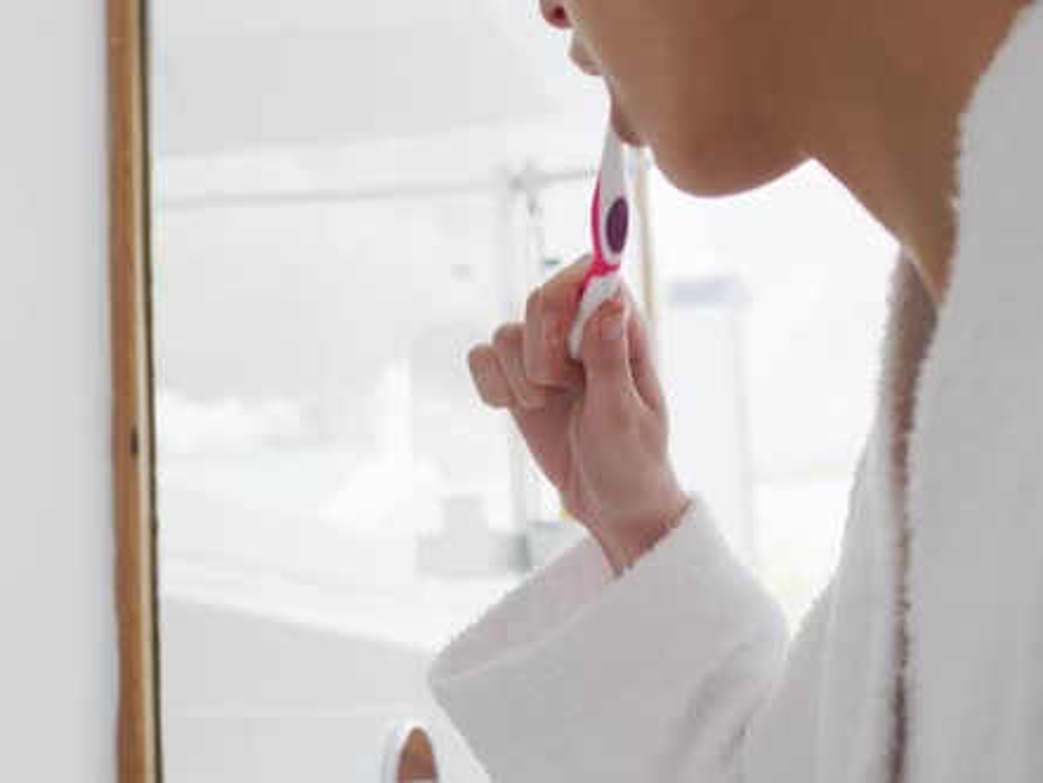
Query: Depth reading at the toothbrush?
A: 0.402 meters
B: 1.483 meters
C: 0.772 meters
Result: C
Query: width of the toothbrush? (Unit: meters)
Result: 0.017 meters
